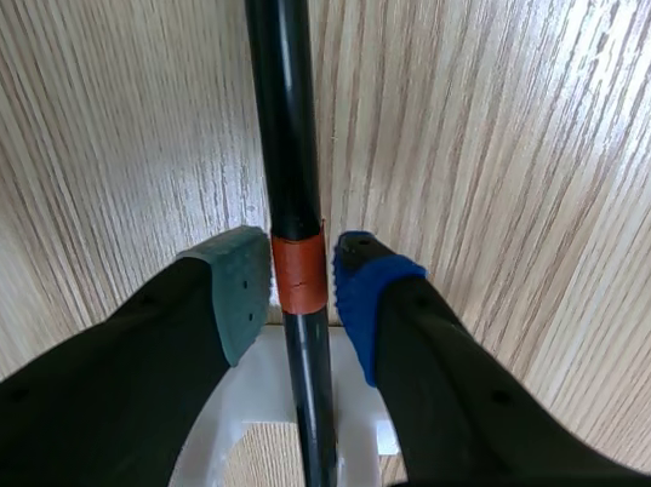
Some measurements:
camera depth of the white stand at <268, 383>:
15.3 centimeters
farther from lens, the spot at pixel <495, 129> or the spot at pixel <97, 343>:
The spot at pixel <495, 129>
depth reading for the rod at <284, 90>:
8.7 centimeters
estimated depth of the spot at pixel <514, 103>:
11.2 centimeters
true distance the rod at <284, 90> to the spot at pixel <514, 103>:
5.9 centimeters
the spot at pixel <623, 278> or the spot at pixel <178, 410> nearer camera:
The spot at pixel <178, 410>
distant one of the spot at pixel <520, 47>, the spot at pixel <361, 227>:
The spot at pixel <361, 227>
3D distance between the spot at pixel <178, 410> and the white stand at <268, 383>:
6.6 centimeters
